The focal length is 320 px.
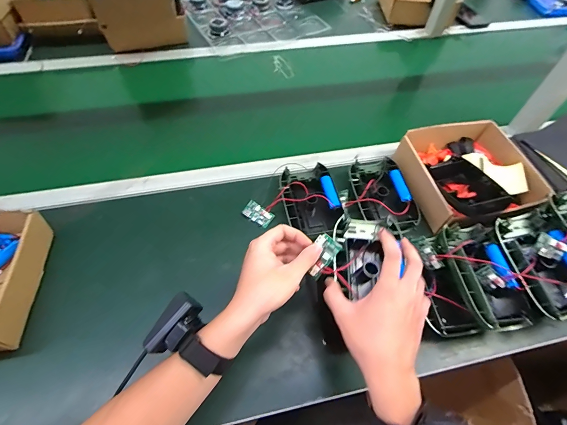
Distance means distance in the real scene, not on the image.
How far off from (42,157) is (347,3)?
39.91 inches

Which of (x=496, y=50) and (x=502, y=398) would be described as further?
(x=496, y=50)

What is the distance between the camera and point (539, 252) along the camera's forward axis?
46.7 cm

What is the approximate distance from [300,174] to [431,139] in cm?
28.4

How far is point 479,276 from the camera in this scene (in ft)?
1.542

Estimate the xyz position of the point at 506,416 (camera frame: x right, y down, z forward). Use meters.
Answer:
(0.439, 0.404, 0.641)

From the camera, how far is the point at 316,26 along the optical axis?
97.6 centimetres

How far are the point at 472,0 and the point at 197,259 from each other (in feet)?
4.503

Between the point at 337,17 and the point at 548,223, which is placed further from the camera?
the point at 337,17

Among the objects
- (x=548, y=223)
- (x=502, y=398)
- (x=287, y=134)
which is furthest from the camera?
(x=287, y=134)

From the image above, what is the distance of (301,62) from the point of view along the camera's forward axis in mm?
884

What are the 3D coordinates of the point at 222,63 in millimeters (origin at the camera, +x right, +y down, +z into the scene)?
(-167, -409, 890)

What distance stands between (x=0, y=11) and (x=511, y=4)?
1.581 metres

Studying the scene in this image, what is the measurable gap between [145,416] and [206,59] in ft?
2.779

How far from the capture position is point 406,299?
0.364 m

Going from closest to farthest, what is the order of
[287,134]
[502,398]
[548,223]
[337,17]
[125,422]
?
[125,422] < [548,223] < [502,398] < [287,134] < [337,17]

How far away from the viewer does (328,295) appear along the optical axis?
39.7cm

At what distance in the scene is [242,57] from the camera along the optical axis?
2.864 ft

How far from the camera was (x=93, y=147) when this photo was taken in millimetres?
808

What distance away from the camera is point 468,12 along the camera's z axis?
1.217m

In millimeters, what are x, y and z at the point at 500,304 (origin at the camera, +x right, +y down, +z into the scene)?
(331, 141, 495)

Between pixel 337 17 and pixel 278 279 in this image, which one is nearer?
pixel 278 279

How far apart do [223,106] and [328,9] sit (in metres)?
0.542
